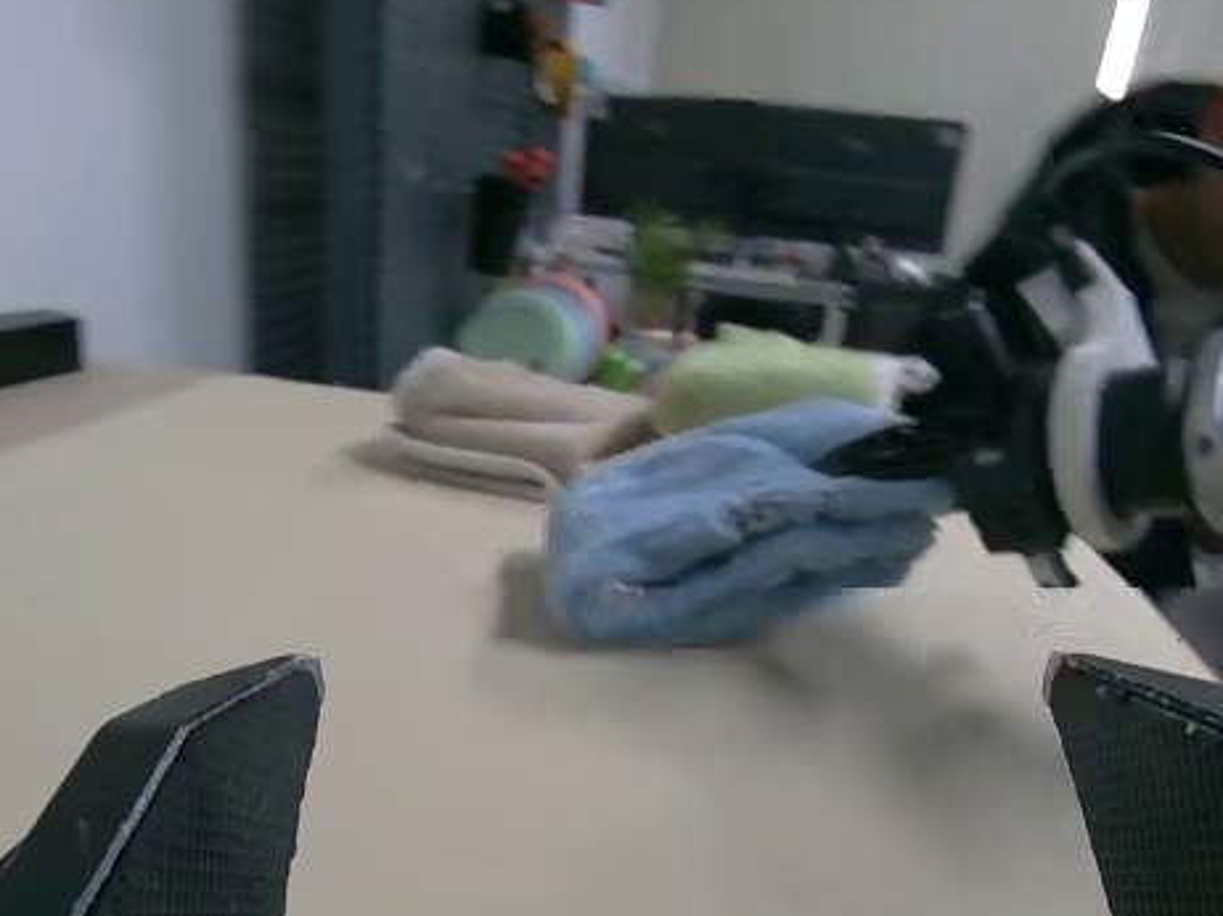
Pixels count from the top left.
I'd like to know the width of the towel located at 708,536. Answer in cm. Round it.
13
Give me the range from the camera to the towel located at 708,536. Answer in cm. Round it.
37
